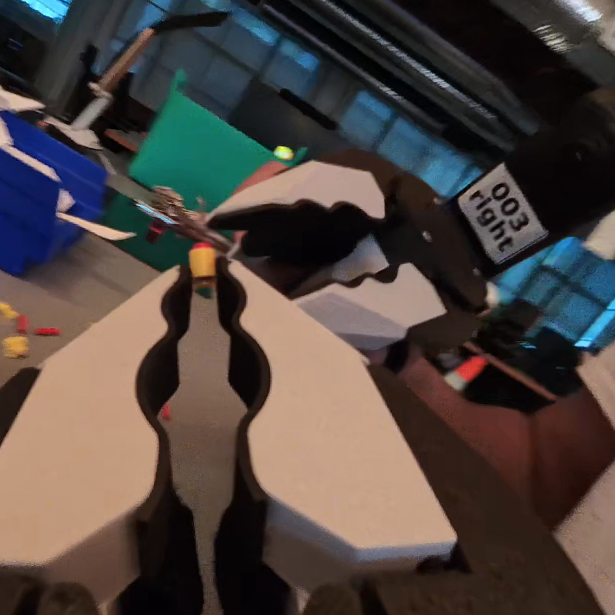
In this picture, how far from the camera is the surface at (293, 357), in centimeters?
Approximately 10 cm
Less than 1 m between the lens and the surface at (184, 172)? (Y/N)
N
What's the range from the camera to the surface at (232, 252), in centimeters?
Approximately 24 cm
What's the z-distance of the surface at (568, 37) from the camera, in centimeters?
Approximately 374 cm
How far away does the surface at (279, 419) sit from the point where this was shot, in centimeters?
Approximately 8 cm
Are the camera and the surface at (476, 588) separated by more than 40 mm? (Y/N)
Y
